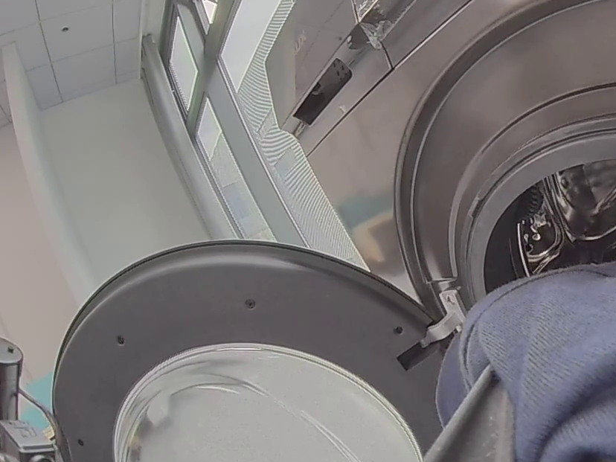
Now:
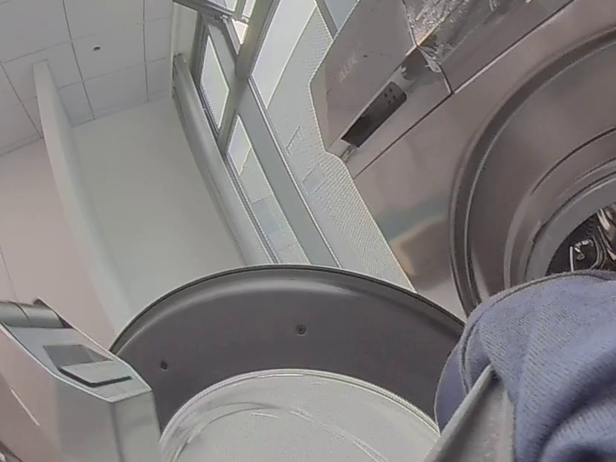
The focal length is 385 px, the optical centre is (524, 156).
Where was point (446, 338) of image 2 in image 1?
[393, 313]
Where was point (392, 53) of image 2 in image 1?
[338, 30]
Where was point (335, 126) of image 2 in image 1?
[287, 103]
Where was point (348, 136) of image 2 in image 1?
[299, 113]
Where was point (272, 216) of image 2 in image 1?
[242, 200]
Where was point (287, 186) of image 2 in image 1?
[257, 168]
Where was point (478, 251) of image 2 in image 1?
[425, 227]
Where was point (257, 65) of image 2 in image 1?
[227, 45]
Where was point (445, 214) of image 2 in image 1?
[391, 190]
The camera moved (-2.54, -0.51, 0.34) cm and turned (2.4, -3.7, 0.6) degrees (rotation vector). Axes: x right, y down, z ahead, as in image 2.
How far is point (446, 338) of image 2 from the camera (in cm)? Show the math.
Match in image 1: (393, 313)
Lens distortion: too large to triangulate
Depth ≈ 31.2 cm
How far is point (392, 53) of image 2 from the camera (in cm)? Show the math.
Match in image 1: (338, 30)
Lens distortion: too large to triangulate
Depth ≈ 27.6 cm
